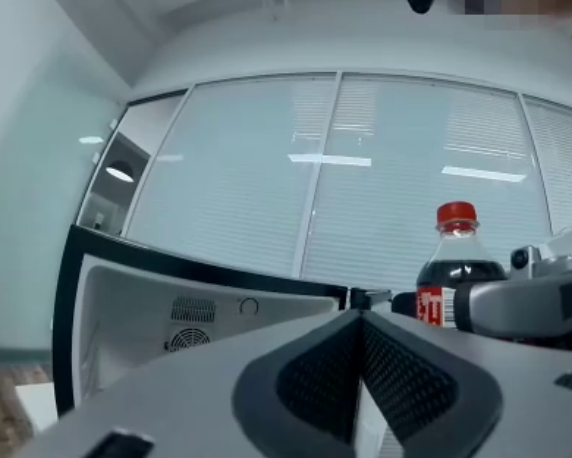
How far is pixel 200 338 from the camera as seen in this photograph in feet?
1.468

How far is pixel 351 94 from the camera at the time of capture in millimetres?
1017

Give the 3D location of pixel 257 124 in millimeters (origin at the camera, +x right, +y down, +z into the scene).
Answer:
(-177, -560, 1164)

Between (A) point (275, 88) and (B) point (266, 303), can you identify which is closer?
(B) point (266, 303)

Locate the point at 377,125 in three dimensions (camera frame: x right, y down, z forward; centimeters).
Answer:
(41.1, -49.6, 91.3)

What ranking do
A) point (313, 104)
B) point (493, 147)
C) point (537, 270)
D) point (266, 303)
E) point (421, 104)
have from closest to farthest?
point (537, 270)
point (266, 303)
point (493, 147)
point (421, 104)
point (313, 104)

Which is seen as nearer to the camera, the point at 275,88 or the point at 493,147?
the point at 493,147

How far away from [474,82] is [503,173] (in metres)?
0.587

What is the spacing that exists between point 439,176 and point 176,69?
7.140 feet

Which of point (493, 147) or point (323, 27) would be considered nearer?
point (493, 147)

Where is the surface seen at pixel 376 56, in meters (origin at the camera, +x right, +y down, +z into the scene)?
(0.467, -1.034, 1.014)

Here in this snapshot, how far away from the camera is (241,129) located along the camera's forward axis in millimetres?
1190

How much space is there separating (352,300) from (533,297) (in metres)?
0.343

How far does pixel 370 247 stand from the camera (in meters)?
0.787

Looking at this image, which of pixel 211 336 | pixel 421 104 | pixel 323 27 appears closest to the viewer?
pixel 211 336

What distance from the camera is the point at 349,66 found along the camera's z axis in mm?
1052

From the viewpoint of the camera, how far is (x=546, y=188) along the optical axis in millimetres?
525

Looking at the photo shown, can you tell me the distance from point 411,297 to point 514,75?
5.357 ft

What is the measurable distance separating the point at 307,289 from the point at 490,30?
6.874ft

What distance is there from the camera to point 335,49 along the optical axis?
1132 millimetres

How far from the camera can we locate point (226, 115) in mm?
1276

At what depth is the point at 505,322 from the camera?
0.058 meters

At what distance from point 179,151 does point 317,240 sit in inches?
40.26
